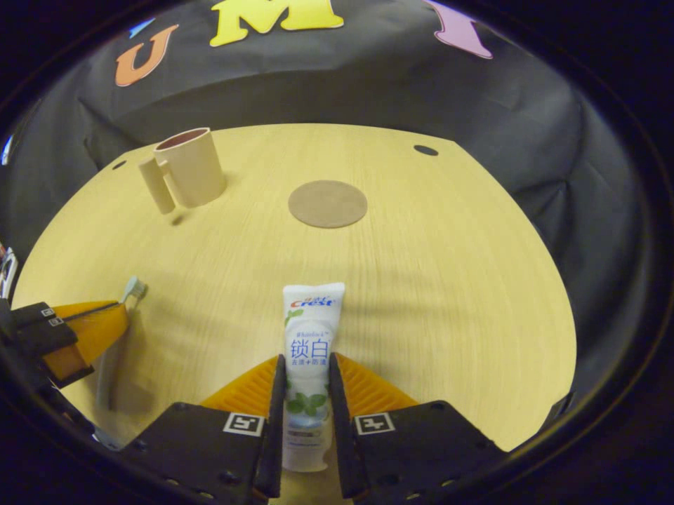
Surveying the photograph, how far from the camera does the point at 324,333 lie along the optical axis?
13.5 cm

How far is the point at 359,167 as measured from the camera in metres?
0.314

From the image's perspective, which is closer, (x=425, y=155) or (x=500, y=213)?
(x=500, y=213)

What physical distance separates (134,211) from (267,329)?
11.65 inches

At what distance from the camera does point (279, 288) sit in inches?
6.75

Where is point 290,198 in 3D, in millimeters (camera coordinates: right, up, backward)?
(-52, 71, -249)

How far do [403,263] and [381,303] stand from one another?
2.01 inches

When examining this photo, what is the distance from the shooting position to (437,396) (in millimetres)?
120

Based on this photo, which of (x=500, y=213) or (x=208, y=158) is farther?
(x=500, y=213)

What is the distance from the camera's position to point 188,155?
0.179 metres

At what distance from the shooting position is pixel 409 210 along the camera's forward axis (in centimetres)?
25.2

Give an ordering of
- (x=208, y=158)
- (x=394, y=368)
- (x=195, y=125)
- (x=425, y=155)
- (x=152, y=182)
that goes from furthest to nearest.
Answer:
(x=195, y=125)
(x=425, y=155)
(x=208, y=158)
(x=152, y=182)
(x=394, y=368)

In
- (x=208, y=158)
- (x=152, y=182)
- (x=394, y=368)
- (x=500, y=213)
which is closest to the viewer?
(x=394, y=368)

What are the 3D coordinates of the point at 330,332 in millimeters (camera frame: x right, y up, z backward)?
(-3, -59, -138)

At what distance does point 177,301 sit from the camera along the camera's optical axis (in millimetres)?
151

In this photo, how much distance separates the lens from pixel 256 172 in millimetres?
291

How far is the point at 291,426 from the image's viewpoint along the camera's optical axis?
0.093 meters

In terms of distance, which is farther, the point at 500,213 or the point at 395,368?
the point at 500,213

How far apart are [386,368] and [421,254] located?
0.403 feet

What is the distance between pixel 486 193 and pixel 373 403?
0.385m

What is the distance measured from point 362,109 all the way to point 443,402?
601mm

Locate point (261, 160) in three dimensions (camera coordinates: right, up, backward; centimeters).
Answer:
(-11.5, 16.7, -31.7)
